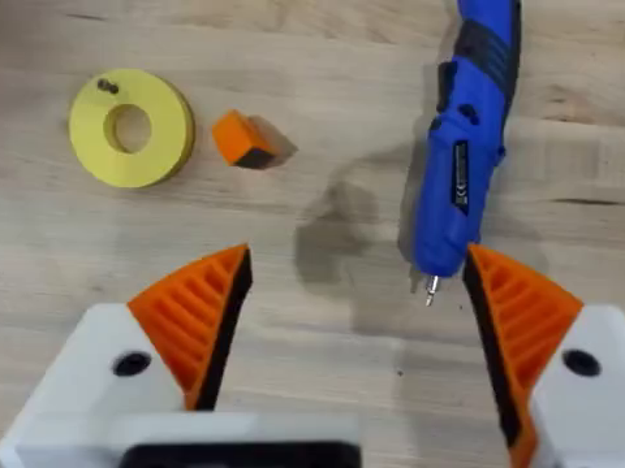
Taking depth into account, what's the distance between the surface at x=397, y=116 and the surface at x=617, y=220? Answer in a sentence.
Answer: From the surface at x=397, y=116 to the surface at x=617, y=220 it is 7.5 inches.
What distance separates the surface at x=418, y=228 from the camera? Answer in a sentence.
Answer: The image puts the surface at x=418, y=228 at a depth of 13.4 inches.
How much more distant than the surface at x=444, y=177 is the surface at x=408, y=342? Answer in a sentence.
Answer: From the camera, the surface at x=408, y=342 is more distant than the surface at x=444, y=177 by 2.2 inches.
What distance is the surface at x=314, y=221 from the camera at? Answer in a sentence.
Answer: The surface at x=314, y=221 is at a depth of 14.9 inches.
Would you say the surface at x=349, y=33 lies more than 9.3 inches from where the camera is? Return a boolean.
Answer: true
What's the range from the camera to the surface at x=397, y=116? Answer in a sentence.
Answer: The z-distance from the camera to the surface at x=397, y=116 is 14.3 inches.
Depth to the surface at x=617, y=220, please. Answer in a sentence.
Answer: Along the camera's viewing axis, the surface at x=617, y=220 is 14.0 inches out.
